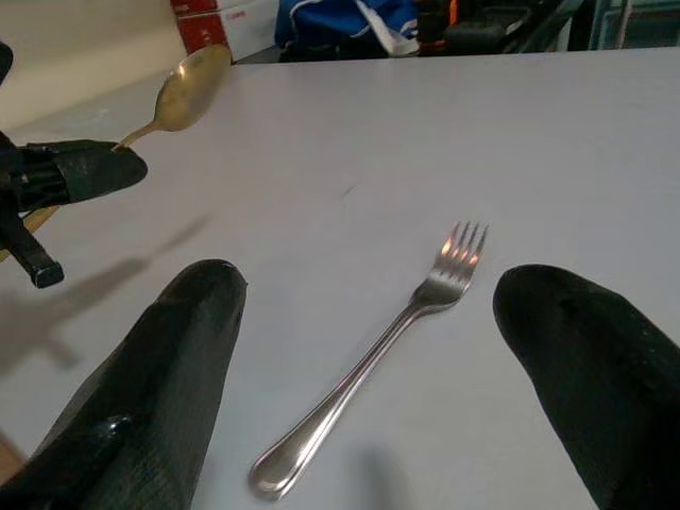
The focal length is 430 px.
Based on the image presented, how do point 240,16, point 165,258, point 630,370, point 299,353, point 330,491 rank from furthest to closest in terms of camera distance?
point 240,16 > point 165,258 > point 299,353 > point 330,491 > point 630,370

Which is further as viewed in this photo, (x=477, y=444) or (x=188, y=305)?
(x=477, y=444)

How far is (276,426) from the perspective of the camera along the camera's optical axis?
0.178 meters

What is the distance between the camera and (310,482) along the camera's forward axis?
0.523 feet

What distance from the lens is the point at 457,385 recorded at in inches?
7.12

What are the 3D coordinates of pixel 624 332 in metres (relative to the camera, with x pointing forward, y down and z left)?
(0.067, 0.013, -0.045)

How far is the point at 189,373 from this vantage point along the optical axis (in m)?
0.068

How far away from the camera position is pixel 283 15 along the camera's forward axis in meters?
0.847

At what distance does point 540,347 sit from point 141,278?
25.6cm

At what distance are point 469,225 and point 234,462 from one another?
18.6 cm

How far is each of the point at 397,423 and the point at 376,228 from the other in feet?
0.459

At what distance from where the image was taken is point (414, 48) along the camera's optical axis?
730 millimetres

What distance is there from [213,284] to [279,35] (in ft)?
3.052

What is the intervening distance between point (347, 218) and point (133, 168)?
0.138 m

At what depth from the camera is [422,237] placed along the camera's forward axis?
267 millimetres

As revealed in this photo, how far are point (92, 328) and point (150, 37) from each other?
0.841 metres

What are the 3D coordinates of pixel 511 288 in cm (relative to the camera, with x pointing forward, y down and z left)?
(9.5, 0.8, -3.8)

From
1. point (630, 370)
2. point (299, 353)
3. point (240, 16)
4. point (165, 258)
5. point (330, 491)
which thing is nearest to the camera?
point (630, 370)

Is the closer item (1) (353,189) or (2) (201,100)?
(2) (201,100)

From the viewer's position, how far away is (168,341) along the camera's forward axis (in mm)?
66

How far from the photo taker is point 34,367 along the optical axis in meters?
0.229

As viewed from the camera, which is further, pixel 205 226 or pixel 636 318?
pixel 205 226

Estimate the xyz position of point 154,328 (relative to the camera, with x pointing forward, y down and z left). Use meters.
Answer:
(0.069, 0.012, 0.029)
